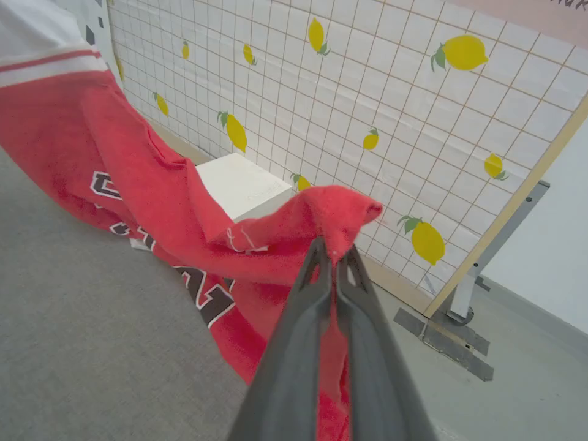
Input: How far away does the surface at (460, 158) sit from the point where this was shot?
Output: 52.7cm
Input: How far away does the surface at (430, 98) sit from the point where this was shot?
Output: 51.5cm
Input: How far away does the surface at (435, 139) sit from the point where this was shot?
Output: 53.9cm
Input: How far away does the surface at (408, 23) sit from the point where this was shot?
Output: 48.5cm
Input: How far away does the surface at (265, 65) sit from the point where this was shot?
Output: 70.2cm
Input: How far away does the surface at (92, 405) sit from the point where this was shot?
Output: 20.1cm
